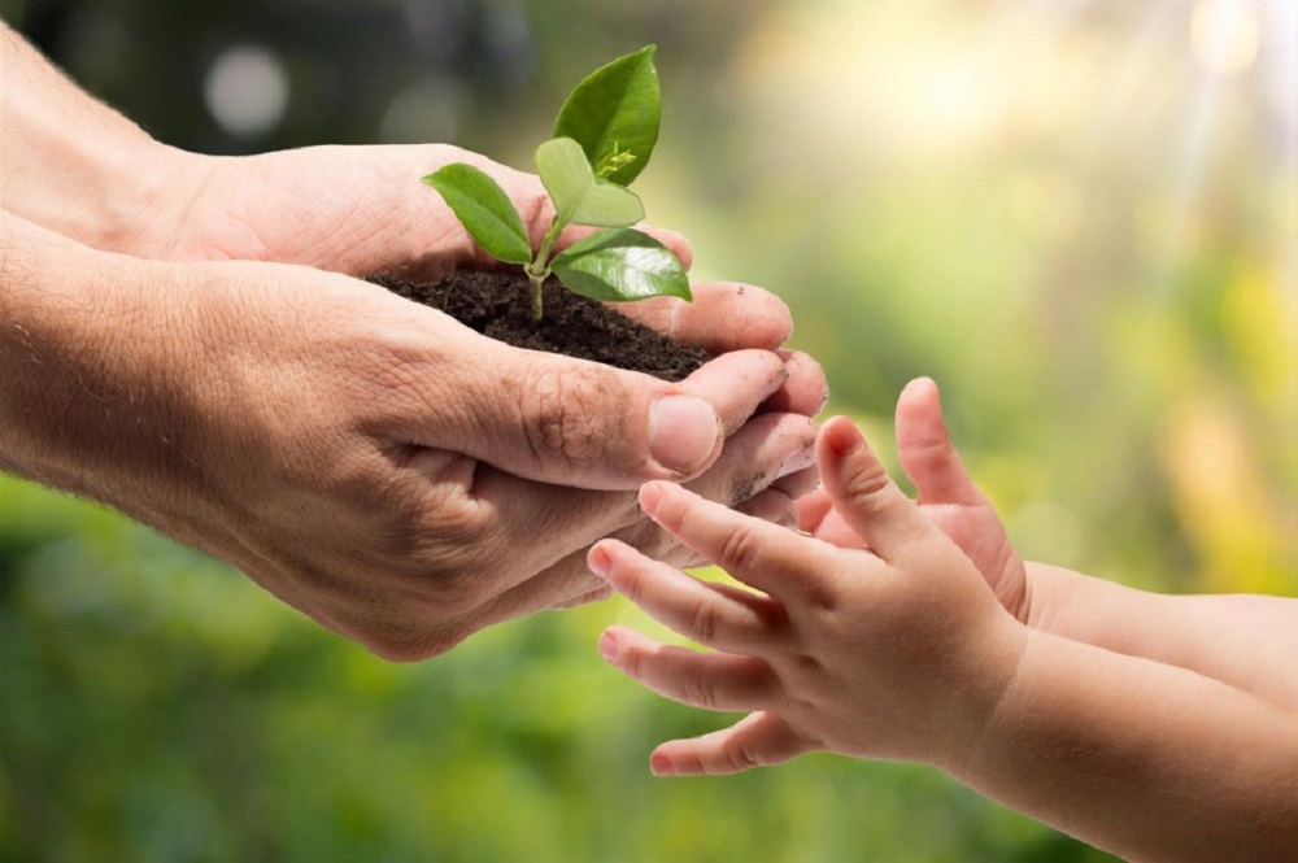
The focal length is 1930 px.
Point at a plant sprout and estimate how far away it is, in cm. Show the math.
Position in the image: (582, 194)
Edge pixels: (535, 316), (649, 46)
Span in pixels = √((649 - 535)² + (316 - 46)²) = 293 px
Real span ≈ 6.1 cm
Distance = focal length · real span / span in pixels = 1930 · 6.1 / 293 = 40.2 cm
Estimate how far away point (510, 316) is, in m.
0.42
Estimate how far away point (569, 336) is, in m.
0.41
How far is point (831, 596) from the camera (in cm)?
38.5
